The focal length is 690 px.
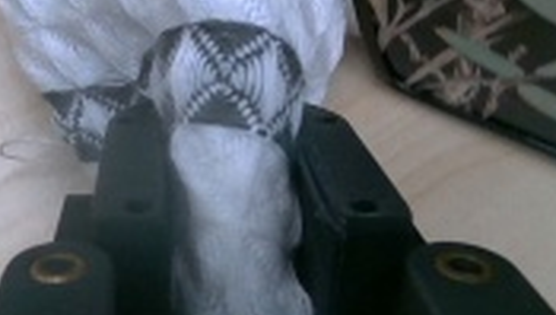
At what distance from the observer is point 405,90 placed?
14.9 centimetres

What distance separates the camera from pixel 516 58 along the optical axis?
13.0cm

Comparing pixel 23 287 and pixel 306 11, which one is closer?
pixel 23 287

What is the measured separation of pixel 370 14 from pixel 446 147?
38 millimetres

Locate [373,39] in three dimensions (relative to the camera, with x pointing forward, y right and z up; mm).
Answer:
(136, 18, 23)

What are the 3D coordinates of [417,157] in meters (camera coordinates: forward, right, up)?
(0.151, 0.028, 0.000)

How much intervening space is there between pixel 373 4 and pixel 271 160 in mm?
61

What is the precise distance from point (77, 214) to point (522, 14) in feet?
0.267

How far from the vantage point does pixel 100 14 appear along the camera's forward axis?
0.263ft

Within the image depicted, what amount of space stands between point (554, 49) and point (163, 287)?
3.42 inches

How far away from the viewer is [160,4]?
2.94 inches

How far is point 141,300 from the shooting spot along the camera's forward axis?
6.9cm

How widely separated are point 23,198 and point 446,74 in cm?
8.4

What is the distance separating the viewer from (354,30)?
147 millimetres

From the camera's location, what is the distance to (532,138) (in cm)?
15.2

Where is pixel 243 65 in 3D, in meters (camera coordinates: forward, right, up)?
(0.072, -0.004, 0.010)

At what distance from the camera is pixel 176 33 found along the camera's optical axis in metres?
0.074

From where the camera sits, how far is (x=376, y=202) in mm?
76

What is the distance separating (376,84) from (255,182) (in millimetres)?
82
